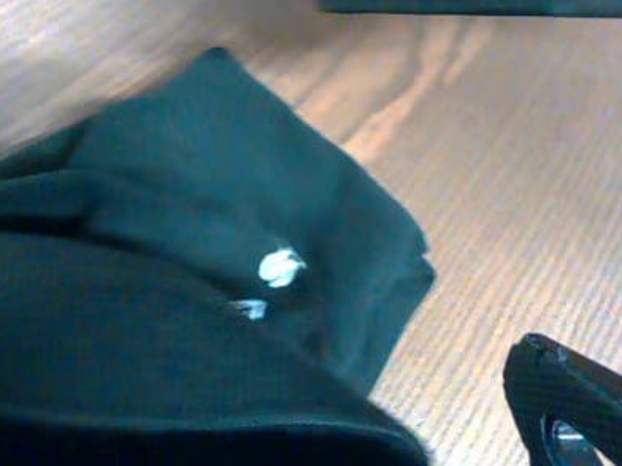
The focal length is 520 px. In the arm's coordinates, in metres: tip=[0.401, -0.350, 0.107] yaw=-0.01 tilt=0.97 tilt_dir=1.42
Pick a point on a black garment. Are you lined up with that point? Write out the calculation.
Black garment: at (119, 203)
Spot straight below the gripper: (200, 411)
Offset right in the image ≈ -0.039 m
Offset up in the image ≈ 0.072 m
Image right, in the arm's axes = (cos(yaw), sin(yaw)) = (cos(-0.01), sin(-0.01)) = (1.000, -0.010)
Image up, in the arm's axes = (-sin(yaw), cos(yaw)) = (0.010, 1.000)
Move = offset right * image right + offset up * image up = -0.039 * (1.000, -0.010) + 0.072 * (0.010, 1.000) = (-0.038, 0.072) m
New position = tip + move = (0.401, -0.350) + (-0.038, 0.072) = (0.363, -0.278) m
Length of the move = sqrt((-0.038)^2 + 0.072^2) = 0.081 m
Lined up (within 0.02 m)? 0.081 >= 0.02, so no
